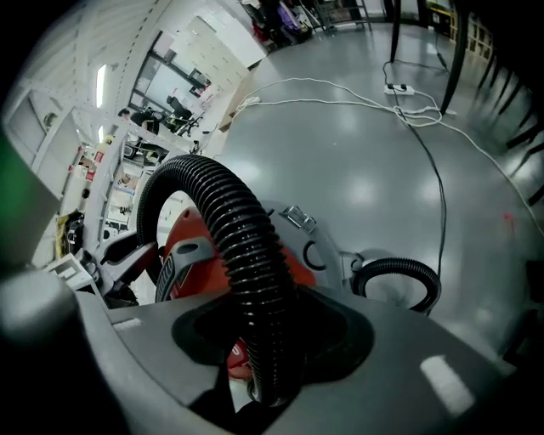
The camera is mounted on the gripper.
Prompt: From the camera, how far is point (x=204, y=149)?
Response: 1973 mm.

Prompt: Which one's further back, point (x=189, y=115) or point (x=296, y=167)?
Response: Point (x=189, y=115).

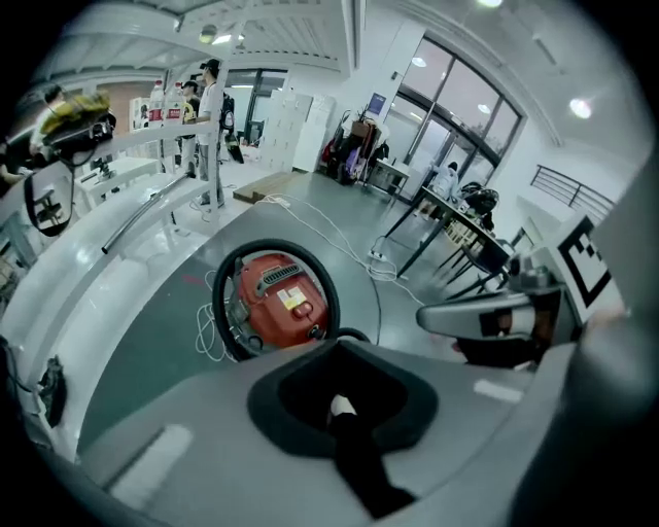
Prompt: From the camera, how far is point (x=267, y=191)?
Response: 2029 mm.

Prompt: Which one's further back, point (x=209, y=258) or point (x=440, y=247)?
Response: Point (x=440, y=247).

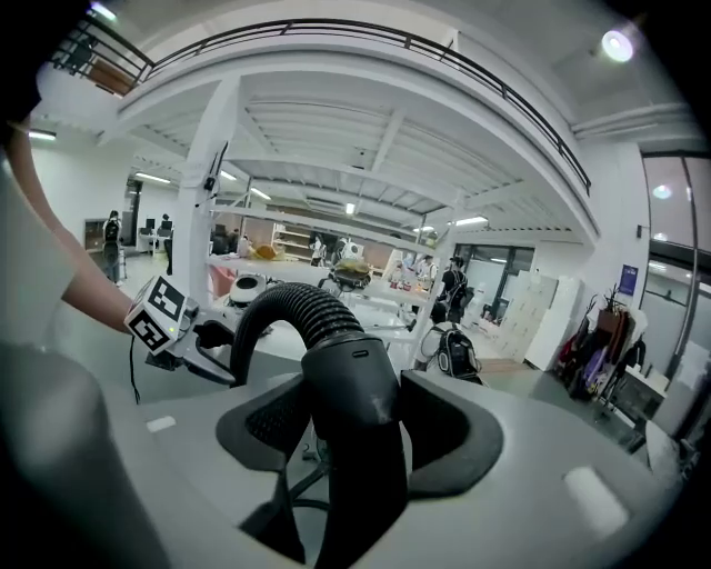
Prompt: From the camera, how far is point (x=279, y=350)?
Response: 1565 mm.

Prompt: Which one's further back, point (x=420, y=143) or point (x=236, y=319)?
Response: Point (x=420, y=143).

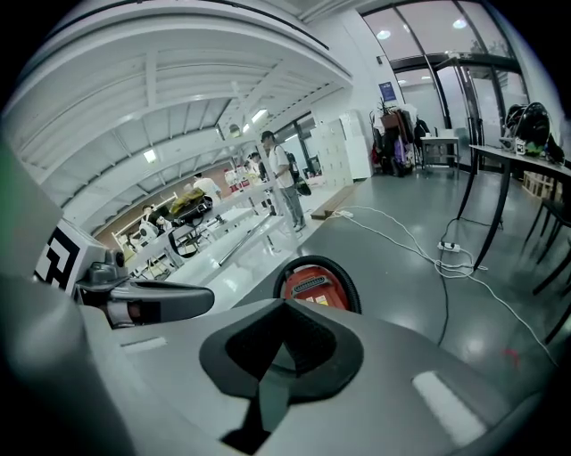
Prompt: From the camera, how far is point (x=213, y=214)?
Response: 859 mm.

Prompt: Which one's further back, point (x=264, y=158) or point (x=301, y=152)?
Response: Point (x=301, y=152).

